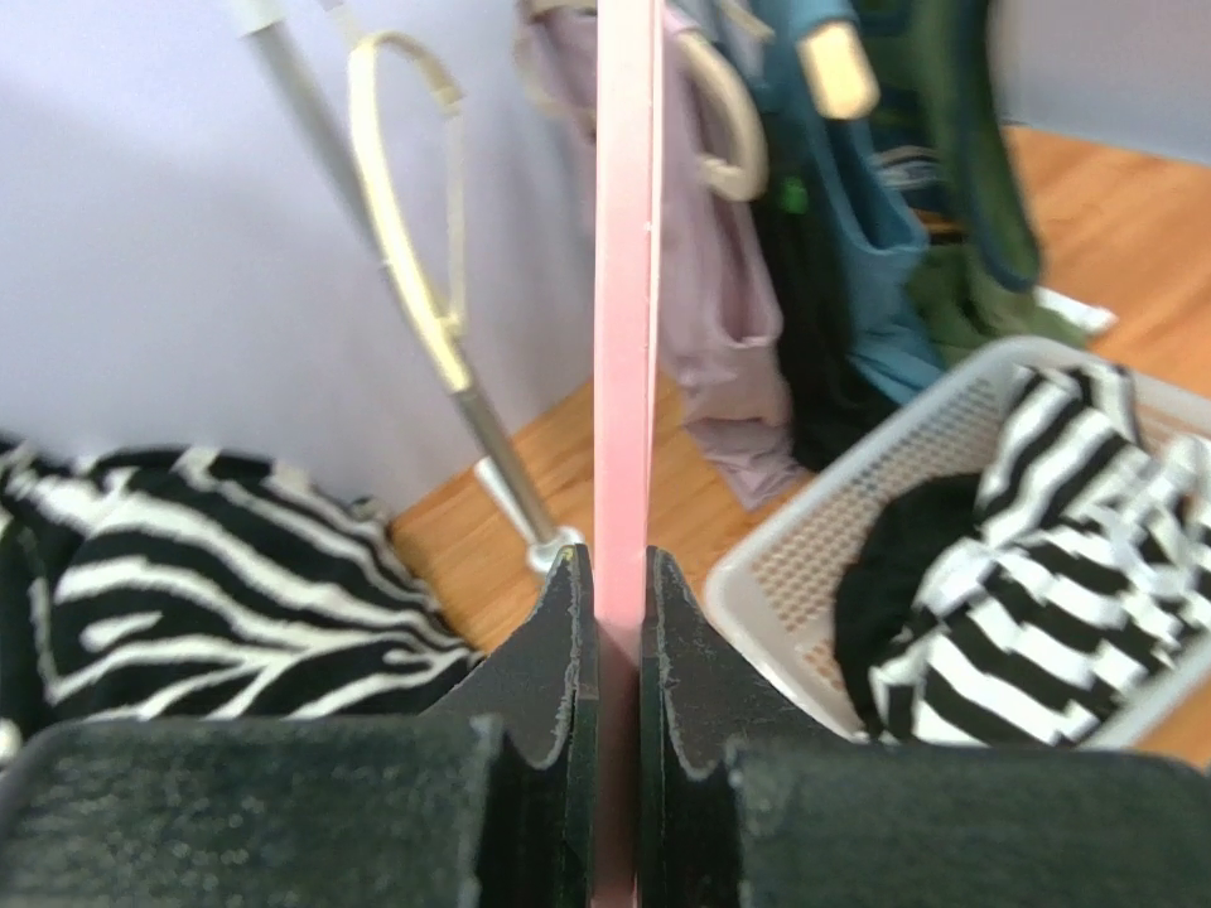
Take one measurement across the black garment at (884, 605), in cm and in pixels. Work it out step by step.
True size ≈ 18.5 cm
Edge pixels: (846, 688), (943, 477)
Size in the image = √((943 - 846)² + (688 - 477)²) = 232 px
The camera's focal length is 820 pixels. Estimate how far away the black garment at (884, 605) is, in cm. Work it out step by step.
Distance = focal length · true size / size in the image = 820 · 18.5 / 232 = 65.4 cm
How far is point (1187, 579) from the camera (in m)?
0.482
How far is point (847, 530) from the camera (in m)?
0.643
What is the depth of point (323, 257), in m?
0.779
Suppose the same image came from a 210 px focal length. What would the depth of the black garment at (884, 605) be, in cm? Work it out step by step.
Distance = focal length · true size / size in the image = 210 · 18.5 / 232 = 16.7 cm
